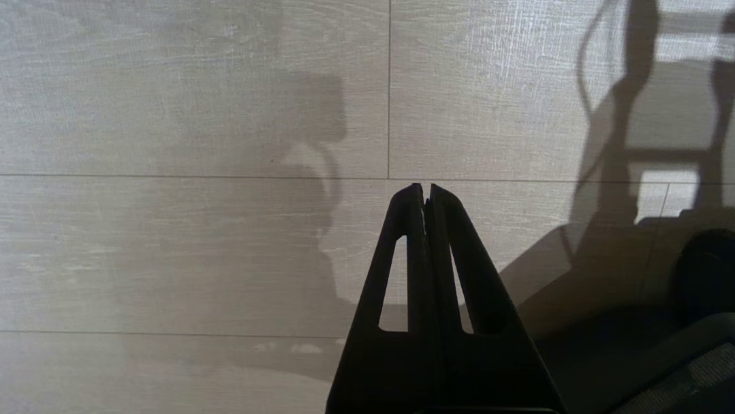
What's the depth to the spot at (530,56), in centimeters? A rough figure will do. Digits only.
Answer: 40
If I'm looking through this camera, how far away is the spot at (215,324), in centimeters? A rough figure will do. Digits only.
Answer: 52
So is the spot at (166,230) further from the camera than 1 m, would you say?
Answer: No.
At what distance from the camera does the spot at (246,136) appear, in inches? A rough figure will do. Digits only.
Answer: 17
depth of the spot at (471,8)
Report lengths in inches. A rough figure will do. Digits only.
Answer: 15
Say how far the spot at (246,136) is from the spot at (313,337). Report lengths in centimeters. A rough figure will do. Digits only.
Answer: 24
